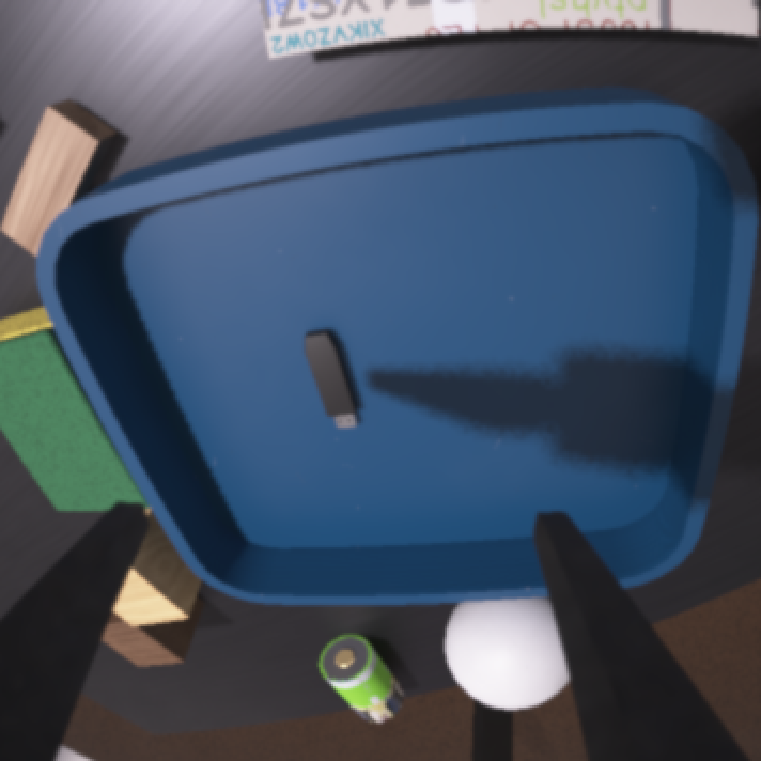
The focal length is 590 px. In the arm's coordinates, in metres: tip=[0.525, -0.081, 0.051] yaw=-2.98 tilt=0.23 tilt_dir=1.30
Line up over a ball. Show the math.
Ball: at (507, 650)
Where the gripper would land: (381, 316)
Error right in the picture ≈ 0.061 m
Error up in the picture ≈ -0.129 m
Picture right, in the arm's axes = (cos(yaw), sin(yaw)) = (cos(-2.98), sin(-2.98)) = (-0.987, -0.161)
Picture up, in the arm's axes = (-sin(yaw), cos(yaw)) = (0.161, -0.987)
Move = error right · picture right + error up · picture up = 0.061 · (-0.987, -0.161) + (-0.129) · (0.161, -0.987) = (-0.081, 0.118) m
Goal = tip + move = (0.525, -0.081) + (-0.081, 0.118) = (0.444, 0.037) m
Distance to move = √((-0.081)² + 0.118²) = 0.143 m
Lined up before the move (within 0.02 m)? 0.143 ≥ 0.02, so no
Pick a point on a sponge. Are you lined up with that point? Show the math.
Sponge: at (48, 413)
Where the gripper would land: (381, 316)
Error right in the picture ≈ -0.130 m
Error up in the picture ≈ -0.035 m
Picture right, in the arm's axes = (cos(yaw), sin(yaw)) = (cos(-2.98), sin(-2.98)) = (-0.987, -0.161)
Picture up, in the arm's axes = (-sin(yaw), cos(yaw)) = (0.161, -0.987)
Move = error right · picture right + error up · picture up = -0.130 · (-0.987, -0.161) + (-0.035) · (0.161, -0.987) = (0.123, 0.055) m
Goal = tip + move = (0.525, -0.081) + (0.123, 0.055) = (0.648, -0.026) m
Distance to move = √(0.123² + 0.055²) = 0.135 m
Lined up (within 0.02 m)? 0.135 ≥ 0.02, so no
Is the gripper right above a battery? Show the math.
Battery: at (362, 678)
Where the gripper would land: (381, 316)
Error right in the picture ≈ -0.005 m
Error up in the picture ≈ -0.219 m
Picture right, in the arm's axes = (cos(yaw), sin(yaw)) = (cos(-2.98), sin(-2.98)) = (-0.987, -0.161)
Picture up, in the arm's axes = (-sin(yaw), cos(yaw)) = (0.161, -0.987)
Move = error right · picture right + error up · picture up = -0.005 · (-0.987, -0.161) + (-0.219) · (0.161, -0.987) = (-0.030, 0.217) m
Goal = tip + move = (0.525, -0.081) + (-0.030, 0.217) = (0.495, 0.136) m
Distance to move = √((-0.030)² + 0.217²) = 0.219 m
Lined up (within 0.02 m)? 0.219 ≥ 0.02, so no
